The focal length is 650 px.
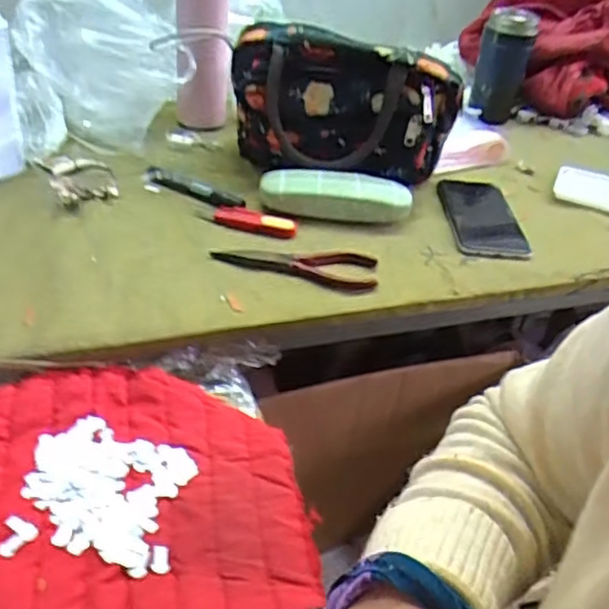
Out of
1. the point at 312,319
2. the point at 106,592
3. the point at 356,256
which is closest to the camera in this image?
the point at 106,592

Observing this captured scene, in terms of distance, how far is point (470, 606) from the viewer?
0.268 meters

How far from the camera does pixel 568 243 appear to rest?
2.340ft

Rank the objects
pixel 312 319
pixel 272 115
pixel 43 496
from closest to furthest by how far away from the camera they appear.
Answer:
pixel 43 496, pixel 312 319, pixel 272 115

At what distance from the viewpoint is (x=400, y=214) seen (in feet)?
2.257

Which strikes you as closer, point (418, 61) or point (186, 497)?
point (186, 497)

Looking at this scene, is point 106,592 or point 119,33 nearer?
point 106,592

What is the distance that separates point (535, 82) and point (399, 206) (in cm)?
48.0

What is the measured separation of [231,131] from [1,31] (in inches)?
11.84

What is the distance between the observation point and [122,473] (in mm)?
439

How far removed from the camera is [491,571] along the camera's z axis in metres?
0.298

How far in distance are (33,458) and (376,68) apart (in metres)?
0.515

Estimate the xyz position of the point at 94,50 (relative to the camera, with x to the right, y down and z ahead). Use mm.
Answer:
(-255, -309, 784)

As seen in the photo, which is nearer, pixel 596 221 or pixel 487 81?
pixel 596 221

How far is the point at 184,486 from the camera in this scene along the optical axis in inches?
17.34

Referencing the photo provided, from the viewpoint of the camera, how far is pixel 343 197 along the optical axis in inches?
26.51

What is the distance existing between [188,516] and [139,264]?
0.258 meters

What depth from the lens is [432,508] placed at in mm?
329

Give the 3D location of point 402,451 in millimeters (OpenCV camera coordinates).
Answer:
(159, 240, 1056)

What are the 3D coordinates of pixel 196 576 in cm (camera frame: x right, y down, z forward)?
(-6.6, 16.6, 39.1)

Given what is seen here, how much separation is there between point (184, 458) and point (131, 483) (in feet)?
0.133

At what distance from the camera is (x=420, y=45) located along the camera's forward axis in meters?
1.213

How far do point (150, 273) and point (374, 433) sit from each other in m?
0.522
